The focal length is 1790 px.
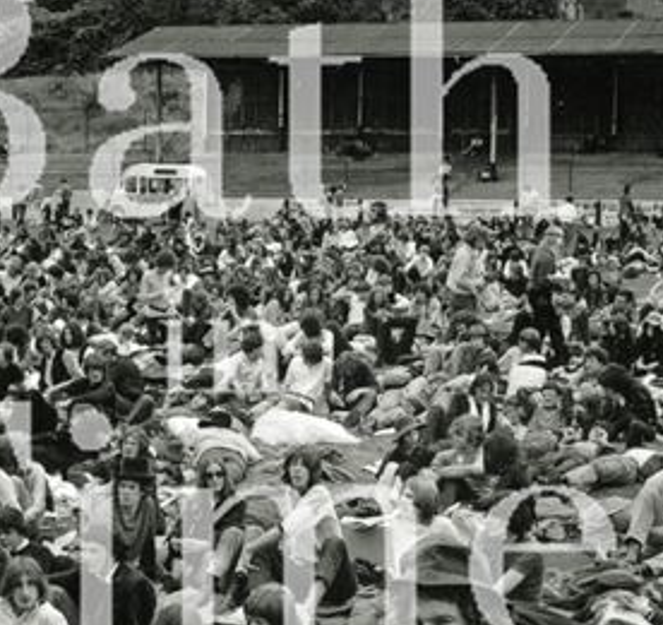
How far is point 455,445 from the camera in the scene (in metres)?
12.9

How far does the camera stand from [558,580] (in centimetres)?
1014

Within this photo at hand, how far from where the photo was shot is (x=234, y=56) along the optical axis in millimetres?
58511

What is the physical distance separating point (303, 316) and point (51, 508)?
562cm

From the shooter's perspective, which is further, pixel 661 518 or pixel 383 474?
pixel 383 474

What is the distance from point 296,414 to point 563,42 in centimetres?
4266

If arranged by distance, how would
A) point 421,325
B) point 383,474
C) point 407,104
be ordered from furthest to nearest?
point 407,104 → point 421,325 → point 383,474

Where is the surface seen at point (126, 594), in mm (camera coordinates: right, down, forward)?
(-1069, 1471, 9263)

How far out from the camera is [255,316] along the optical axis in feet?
69.1

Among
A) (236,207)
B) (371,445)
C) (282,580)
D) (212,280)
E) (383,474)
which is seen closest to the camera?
(282,580)

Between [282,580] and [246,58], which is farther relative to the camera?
[246,58]

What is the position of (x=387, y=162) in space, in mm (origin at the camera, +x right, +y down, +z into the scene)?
(1706, -4573, 55134)

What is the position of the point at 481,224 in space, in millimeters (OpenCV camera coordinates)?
(3038, -1775, 36785)

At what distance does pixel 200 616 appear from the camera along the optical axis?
8090 mm

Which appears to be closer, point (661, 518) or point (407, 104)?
point (661, 518)

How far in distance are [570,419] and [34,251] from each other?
15.7m

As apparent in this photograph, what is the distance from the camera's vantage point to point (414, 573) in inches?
166

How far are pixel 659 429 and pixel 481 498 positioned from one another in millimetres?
5341

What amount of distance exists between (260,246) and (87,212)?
47.5 ft

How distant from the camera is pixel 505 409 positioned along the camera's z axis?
15.8 meters

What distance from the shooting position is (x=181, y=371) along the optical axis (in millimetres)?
19130

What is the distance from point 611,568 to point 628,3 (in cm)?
7150

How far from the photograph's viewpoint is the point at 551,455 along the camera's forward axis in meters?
14.3
